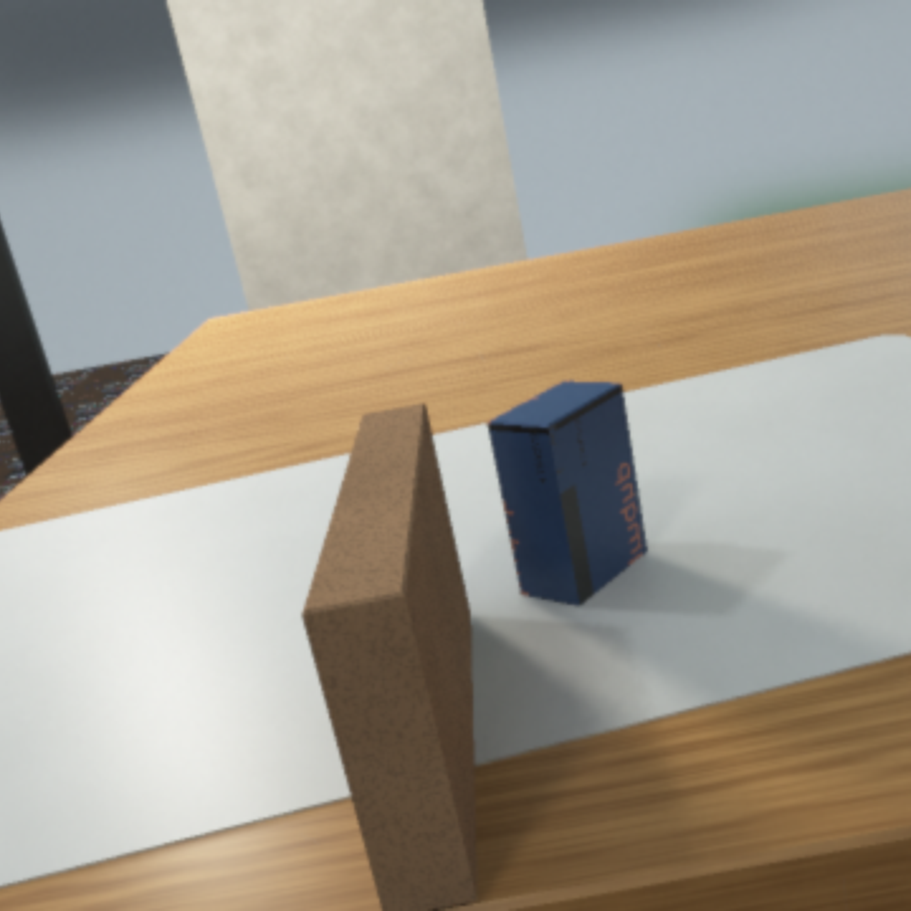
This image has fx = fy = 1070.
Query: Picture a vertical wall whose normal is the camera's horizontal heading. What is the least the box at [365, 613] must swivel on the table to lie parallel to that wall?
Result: 90 deg
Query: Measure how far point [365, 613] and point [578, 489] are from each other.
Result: 164 mm
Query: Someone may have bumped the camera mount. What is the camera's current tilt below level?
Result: 18 deg
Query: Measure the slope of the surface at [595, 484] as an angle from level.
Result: 90 deg
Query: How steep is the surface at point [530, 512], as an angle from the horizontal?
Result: 90 deg
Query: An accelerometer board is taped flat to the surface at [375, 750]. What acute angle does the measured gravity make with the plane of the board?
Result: 0 deg
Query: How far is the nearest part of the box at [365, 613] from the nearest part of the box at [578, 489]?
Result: 21 mm
